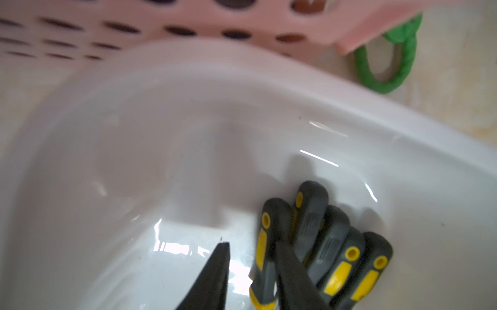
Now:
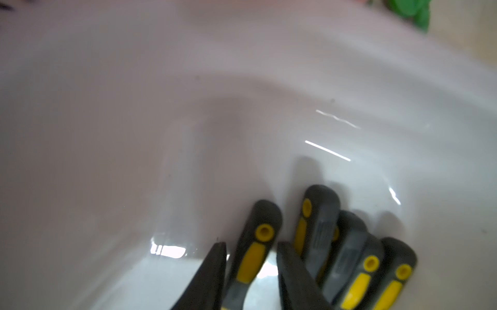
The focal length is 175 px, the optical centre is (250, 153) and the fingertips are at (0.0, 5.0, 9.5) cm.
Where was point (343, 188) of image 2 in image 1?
[331, 184]
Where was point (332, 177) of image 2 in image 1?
[322, 175]
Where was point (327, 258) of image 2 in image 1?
[313, 245]
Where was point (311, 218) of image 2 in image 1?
[301, 209]
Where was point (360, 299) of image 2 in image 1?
[342, 285]
